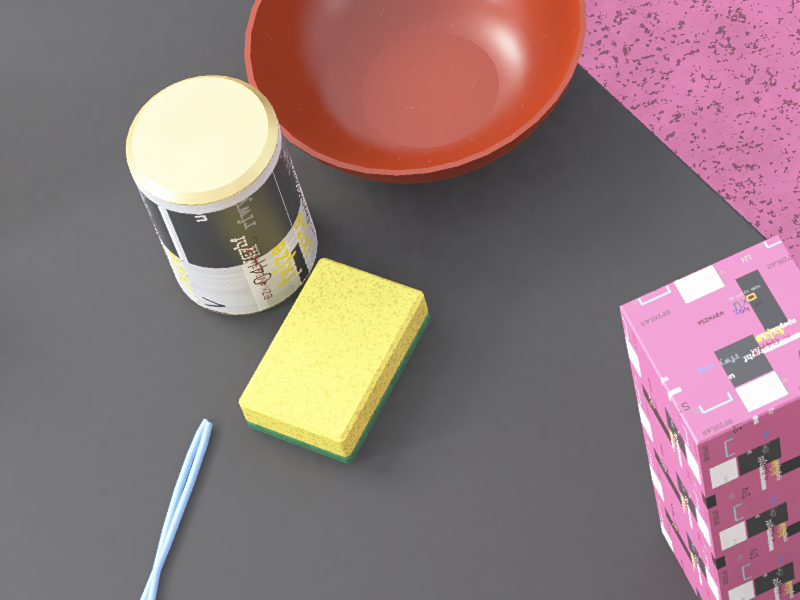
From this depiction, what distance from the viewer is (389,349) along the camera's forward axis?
4.669 feet

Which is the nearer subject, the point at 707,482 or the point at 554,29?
the point at 707,482

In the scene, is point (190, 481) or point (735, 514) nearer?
point (735, 514)

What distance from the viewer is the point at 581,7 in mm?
1471

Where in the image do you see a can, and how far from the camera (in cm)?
(222,194), 138.5 cm

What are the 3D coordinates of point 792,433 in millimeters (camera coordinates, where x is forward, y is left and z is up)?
(1189, -158, -54)

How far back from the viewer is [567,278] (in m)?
1.457

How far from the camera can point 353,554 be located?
139.7cm

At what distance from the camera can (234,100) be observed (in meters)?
1.408

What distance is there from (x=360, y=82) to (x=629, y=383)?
0.757 ft

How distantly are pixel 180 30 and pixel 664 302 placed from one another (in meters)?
0.461

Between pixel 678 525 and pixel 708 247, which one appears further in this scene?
pixel 708 247

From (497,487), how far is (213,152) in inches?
8.19

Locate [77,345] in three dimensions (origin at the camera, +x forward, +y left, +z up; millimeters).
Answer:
(1483, 162, -23)

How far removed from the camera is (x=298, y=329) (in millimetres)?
1437

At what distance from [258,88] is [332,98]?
5.9cm

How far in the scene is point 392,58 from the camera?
153.9cm

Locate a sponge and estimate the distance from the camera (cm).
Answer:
[335, 360], 142.4 cm

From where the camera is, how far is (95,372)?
1.473 metres
